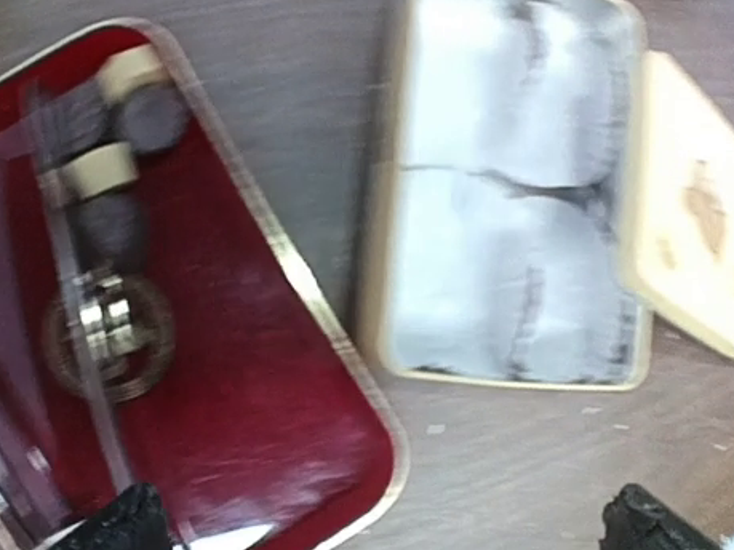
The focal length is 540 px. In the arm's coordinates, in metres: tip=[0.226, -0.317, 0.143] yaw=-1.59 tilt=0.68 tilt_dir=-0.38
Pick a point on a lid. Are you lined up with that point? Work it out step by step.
Lid: pixel (707, 218)
Spot straight below the gripper: (301, 429)
Gap right in the image ≈ 0.183 m
Gap up in the image ≈ 0.093 m
Image right, in the arm's axes = (cos(yaw), sin(yaw)) = (cos(-1.59), sin(-1.59)) = (-0.019, -1.000)
Image up, in the arm's axes = (-sin(yaw), cos(yaw)) = (1.000, -0.019)
Move = gap right × image right + gap up × image up = 0.183 × (-0.019, -1.000) + 0.093 × (1.000, -0.019) = (0.090, -0.185) m
New position = tip + move = (0.226, -0.317) + (0.090, -0.185) = (0.316, -0.502) m
Distance to move = √(0.090² + (-0.185)²) = 0.206 m
Lined up (within 0.02 m)? 0.206 ≥ 0.02, so no
